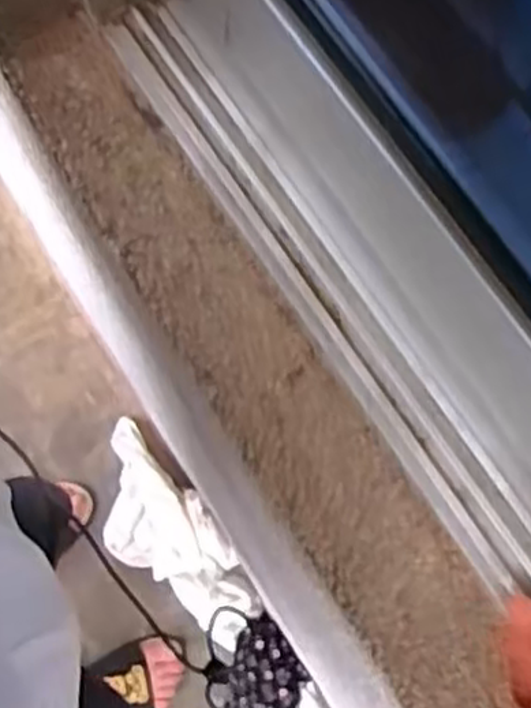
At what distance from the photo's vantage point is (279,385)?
18.28 inches

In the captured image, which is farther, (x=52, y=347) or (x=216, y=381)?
(x=52, y=347)

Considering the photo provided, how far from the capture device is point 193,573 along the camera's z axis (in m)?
1.280

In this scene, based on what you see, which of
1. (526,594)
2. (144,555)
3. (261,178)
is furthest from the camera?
(144,555)

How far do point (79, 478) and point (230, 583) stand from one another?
0.269 m

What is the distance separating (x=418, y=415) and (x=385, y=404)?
17 millimetres

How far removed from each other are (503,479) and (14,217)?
1113 millimetres

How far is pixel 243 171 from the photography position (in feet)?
1.581

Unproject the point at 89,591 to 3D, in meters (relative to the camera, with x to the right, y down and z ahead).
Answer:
(-0.260, 0.347, 1.332)

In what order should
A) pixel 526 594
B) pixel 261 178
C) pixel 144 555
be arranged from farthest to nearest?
pixel 144 555
pixel 261 178
pixel 526 594

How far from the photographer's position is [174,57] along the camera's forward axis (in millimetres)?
491

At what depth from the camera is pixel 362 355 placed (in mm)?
462

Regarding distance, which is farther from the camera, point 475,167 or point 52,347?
point 52,347

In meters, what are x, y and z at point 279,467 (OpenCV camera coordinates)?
(0.006, 0.056, 0.456)

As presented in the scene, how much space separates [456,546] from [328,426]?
3.29 inches

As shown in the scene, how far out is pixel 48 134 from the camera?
1.605ft

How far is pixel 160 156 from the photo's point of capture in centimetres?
48.3

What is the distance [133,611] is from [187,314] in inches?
36.86

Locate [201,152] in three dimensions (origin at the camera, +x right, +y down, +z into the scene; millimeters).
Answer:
(-35, -110, 485)

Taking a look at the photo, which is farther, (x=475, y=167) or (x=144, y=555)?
(x=144, y=555)

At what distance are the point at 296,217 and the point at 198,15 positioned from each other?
0.126m

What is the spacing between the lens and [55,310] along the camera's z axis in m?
1.374

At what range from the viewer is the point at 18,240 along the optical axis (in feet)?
4.599
